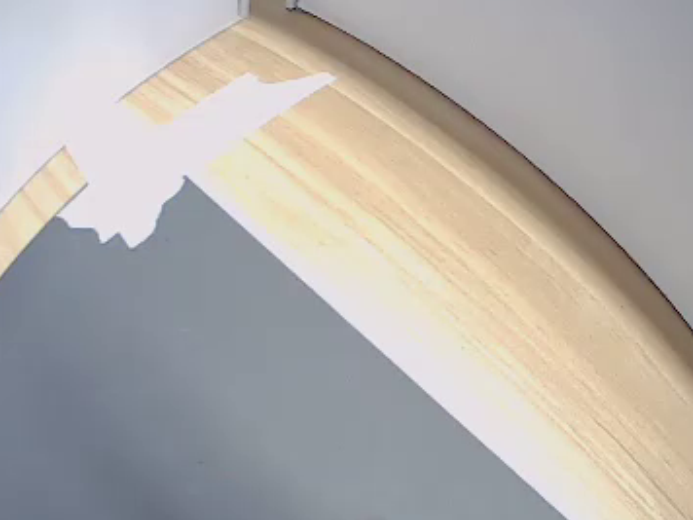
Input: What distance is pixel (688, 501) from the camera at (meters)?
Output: 0.151
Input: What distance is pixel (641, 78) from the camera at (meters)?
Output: 0.133
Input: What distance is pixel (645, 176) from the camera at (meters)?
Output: 0.161
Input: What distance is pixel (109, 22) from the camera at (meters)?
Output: 0.172
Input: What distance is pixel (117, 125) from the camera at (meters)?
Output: 0.208
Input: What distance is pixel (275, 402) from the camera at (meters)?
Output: 0.161
